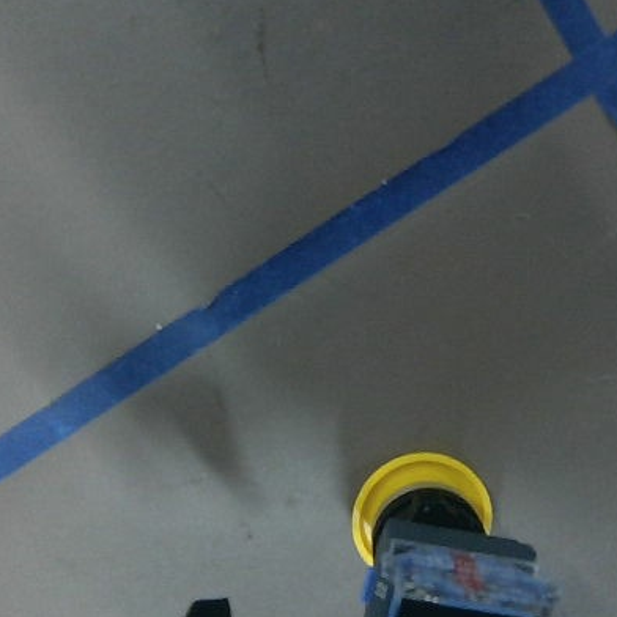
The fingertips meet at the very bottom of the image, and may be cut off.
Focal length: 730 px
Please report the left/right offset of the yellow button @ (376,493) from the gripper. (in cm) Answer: Left by 1.7 centimetres
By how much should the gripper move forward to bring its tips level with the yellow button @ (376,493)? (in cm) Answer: 4.1 centimetres
